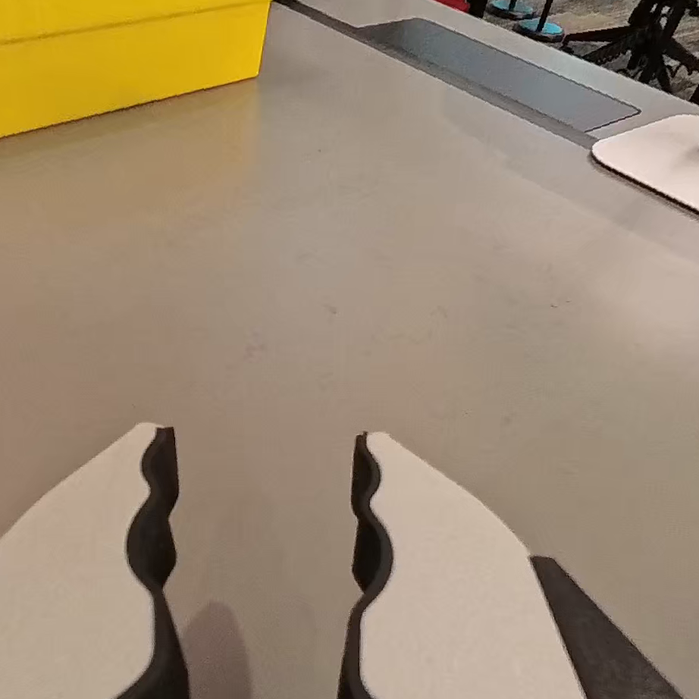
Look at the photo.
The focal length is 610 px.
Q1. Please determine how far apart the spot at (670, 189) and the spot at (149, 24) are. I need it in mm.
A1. Looks like 363 millimetres.

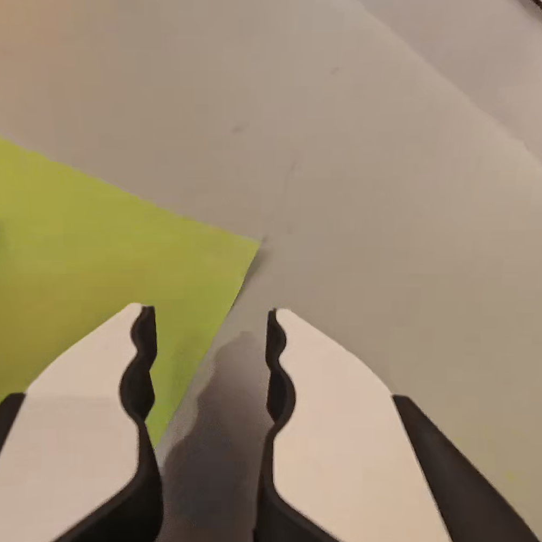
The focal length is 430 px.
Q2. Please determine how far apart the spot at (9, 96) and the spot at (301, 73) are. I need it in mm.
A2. Looks like 137 millimetres.

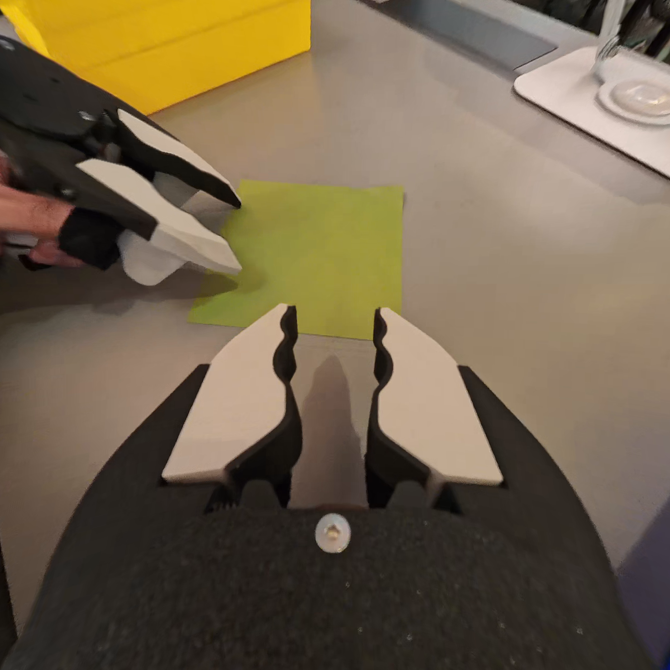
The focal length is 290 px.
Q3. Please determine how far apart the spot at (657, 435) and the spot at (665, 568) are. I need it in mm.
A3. Looks like 69 millimetres.

